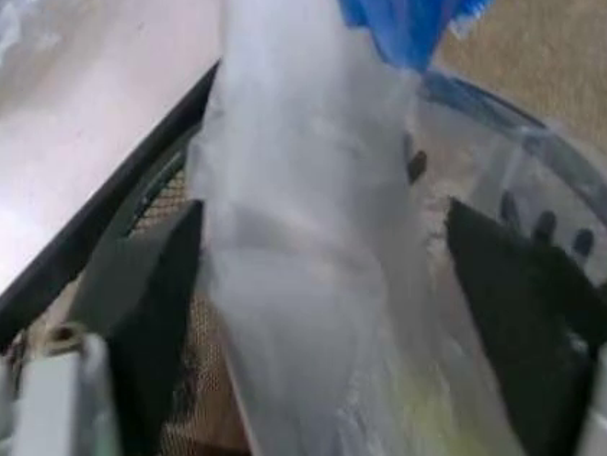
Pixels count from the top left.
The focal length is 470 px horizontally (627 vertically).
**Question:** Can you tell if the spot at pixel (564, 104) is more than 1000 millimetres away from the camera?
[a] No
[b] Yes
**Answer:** a

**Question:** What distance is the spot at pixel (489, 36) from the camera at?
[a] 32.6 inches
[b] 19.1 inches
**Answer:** b

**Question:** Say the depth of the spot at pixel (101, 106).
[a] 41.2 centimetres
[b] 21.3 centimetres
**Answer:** a

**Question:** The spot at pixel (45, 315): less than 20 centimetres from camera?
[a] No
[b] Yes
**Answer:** a

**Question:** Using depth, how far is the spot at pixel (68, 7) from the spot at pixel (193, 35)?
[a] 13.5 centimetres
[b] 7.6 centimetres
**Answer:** a

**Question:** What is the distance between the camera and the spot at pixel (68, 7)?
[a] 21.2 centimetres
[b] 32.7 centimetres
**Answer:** b

